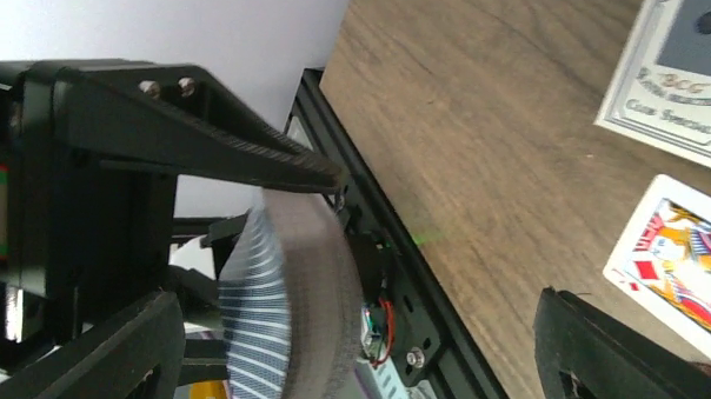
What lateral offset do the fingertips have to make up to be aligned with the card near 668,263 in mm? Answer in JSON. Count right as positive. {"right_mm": 146}
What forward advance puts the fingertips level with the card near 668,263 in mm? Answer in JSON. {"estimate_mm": 102}
